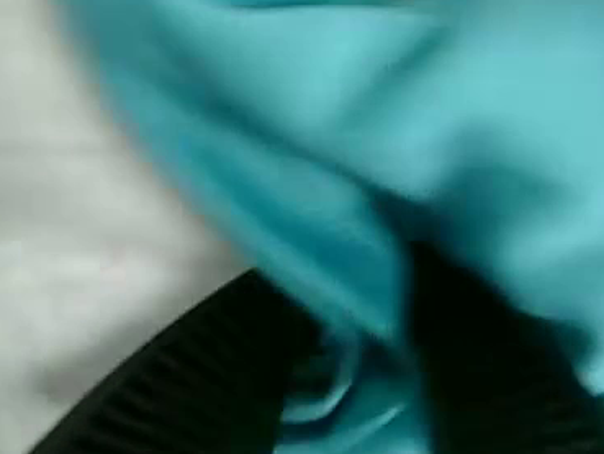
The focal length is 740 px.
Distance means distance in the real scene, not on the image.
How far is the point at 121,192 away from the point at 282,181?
22 mm

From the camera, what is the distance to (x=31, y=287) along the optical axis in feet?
0.39

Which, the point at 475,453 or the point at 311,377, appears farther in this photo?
the point at 311,377

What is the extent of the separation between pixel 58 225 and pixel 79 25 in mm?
33

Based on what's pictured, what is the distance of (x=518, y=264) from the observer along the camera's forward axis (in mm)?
111

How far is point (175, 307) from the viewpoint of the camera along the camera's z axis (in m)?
0.12

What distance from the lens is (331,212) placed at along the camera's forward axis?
0.11 m

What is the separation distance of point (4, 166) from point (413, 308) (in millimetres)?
60

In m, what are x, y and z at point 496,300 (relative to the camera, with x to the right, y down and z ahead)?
(0.029, 0.011, 0.109)

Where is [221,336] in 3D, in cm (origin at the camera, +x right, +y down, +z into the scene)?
(-1.1, 1.5, 10.6)

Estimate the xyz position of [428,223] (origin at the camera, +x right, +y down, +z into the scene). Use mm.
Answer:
(19, 0, 111)

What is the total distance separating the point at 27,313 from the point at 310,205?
5.0 cm

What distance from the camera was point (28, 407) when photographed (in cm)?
14.2

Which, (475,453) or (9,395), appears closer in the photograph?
(475,453)

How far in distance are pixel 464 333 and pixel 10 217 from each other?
0.07m

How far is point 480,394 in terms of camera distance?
0.304 ft

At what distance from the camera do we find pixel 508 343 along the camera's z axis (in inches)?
3.97

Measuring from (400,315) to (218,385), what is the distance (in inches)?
1.12

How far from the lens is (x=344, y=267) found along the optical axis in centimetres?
11.0

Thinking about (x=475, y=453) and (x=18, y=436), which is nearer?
(x=475, y=453)

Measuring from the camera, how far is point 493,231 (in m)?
0.11
